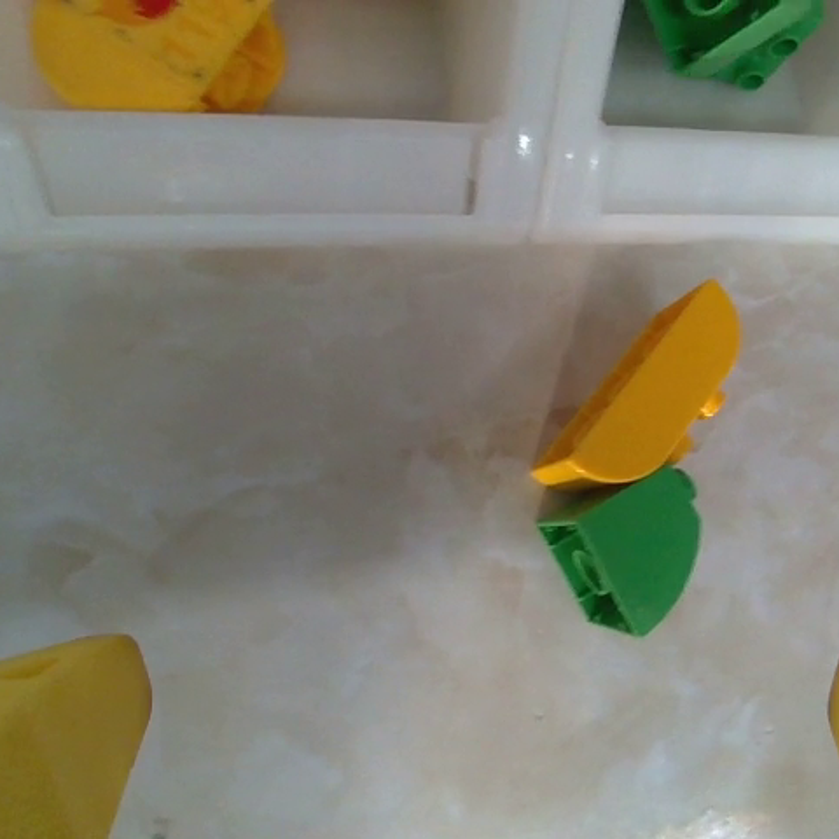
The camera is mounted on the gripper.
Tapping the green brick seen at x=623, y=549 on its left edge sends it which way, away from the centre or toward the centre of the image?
Away from the centre.
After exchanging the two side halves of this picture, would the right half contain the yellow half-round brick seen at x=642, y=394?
No.
